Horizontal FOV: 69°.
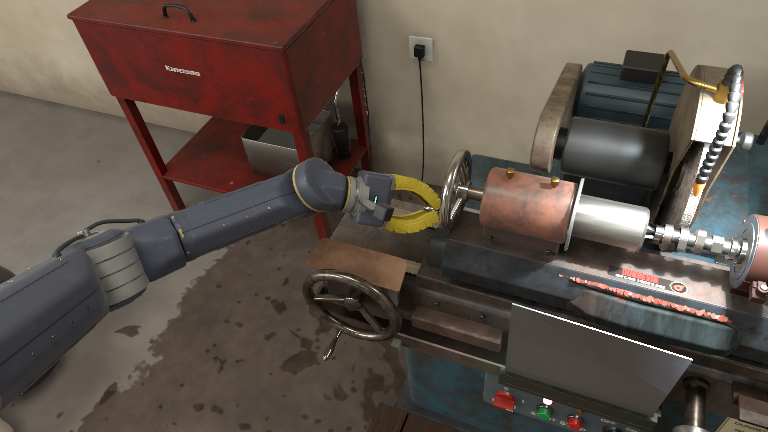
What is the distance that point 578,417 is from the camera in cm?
108.6

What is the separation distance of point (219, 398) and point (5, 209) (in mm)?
1446

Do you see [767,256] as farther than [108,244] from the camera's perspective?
Yes

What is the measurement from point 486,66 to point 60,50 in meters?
2.053

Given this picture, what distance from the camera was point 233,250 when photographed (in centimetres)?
215.0

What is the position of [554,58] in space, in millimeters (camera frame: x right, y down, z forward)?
(521, -481, 1716)

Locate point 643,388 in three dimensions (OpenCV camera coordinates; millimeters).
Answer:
(421, 280, 911)

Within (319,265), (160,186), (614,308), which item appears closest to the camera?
(614,308)

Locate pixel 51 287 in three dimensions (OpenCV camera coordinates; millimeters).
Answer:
(-348, 75, 588)

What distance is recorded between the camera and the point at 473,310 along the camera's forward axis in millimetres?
1069

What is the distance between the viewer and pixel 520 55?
1753 millimetres

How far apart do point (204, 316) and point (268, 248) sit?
348mm

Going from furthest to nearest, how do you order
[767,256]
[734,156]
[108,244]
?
[734,156] > [767,256] > [108,244]

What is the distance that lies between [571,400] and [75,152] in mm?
2520

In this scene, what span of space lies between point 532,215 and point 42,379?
170.5 cm

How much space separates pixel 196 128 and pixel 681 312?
2.318 m

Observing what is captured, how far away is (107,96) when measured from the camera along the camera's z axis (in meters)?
2.762

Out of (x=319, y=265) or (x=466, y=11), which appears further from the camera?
(x=466, y=11)

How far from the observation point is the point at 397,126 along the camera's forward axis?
2161 millimetres

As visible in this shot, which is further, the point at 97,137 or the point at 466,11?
the point at 97,137

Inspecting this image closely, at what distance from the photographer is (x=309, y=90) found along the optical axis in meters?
1.630

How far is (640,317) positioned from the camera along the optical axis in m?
0.886

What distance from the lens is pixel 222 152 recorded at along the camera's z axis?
2.224 metres
